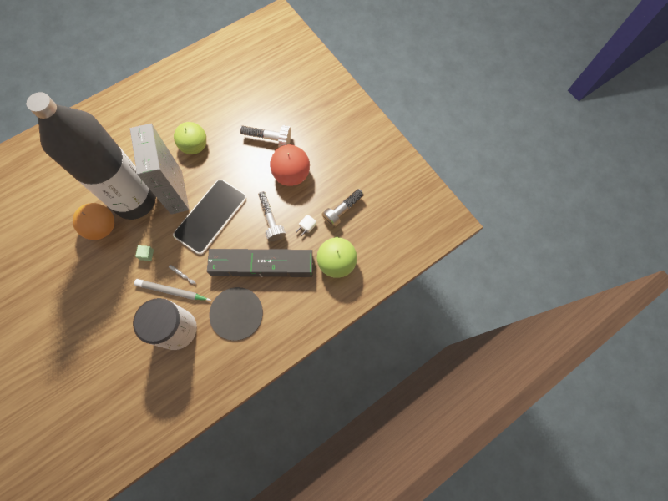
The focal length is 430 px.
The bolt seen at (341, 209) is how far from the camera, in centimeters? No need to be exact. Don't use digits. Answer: eighty-five centimetres
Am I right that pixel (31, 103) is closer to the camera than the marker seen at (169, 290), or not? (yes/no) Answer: yes
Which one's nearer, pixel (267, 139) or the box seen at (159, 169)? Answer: the box seen at (159, 169)
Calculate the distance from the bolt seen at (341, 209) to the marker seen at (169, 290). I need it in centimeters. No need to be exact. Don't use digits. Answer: thirty-six centimetres
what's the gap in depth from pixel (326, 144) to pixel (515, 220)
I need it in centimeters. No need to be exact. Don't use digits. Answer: eighty centimetres
